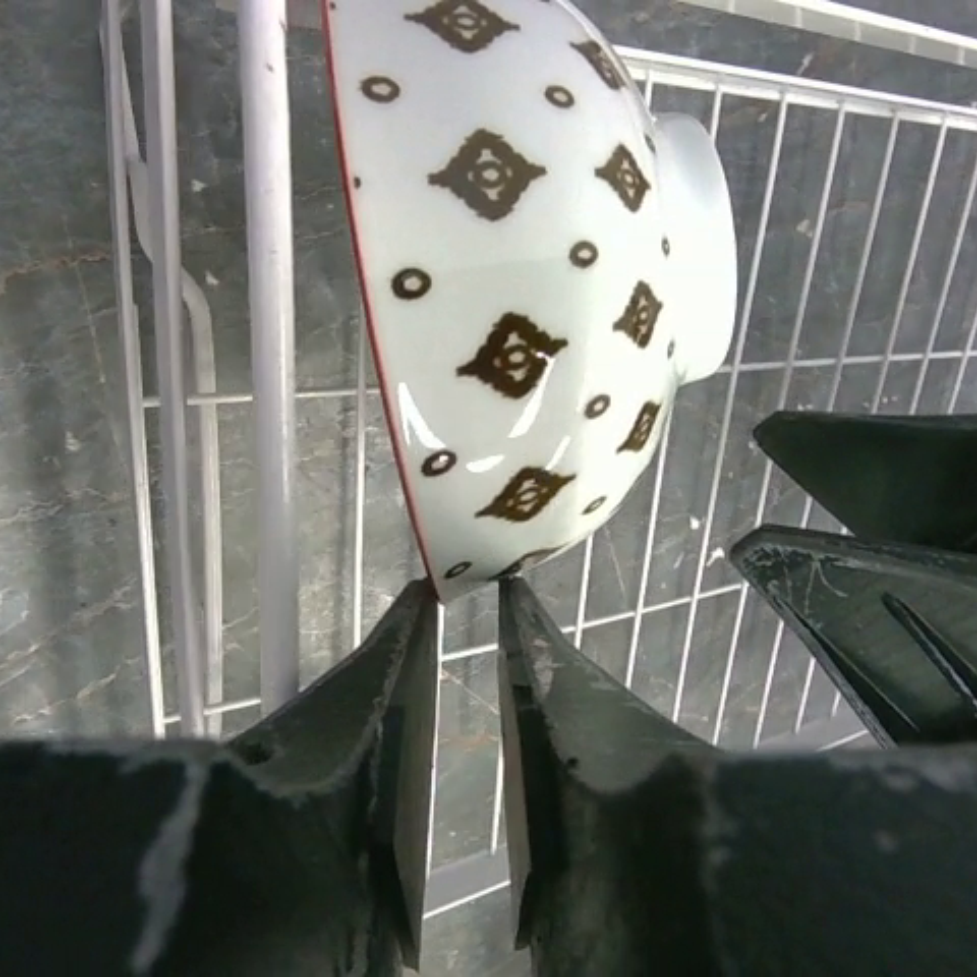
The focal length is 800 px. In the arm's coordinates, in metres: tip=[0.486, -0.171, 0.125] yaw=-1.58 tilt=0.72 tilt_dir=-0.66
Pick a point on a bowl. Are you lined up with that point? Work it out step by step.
Bowl: at (542, 233)
Spot straight below the gripper: (295, 445)
Offset right in the image: about -0.003 m
Offset up in the image: about 0.065 m
Image right, in the arm's axes = (cos(yaw), sin(yaw)) = (cos(-1.58), sin(-1.58)) = (-0.009, -1.000)
Image up, in the arm's axes = (-sin(yaw), cos(yaw)) = (1.000, -0.009)
Move = offset right * image right + offset up * image up = -0.003 * (-0.009, -1.000) + 0.065 * (1.000, -0.009) = (0.065, 0.002) m
Goal = tip + move = (0.486, -0.171) + (0.065, 0.002) = (0.551, -0.169) m
Length of the move = sqrt(0.065^2 + 0.002^2) = 0.065 m
Lined up (within 0.02 m)? 0.065 >= 0.02, so no
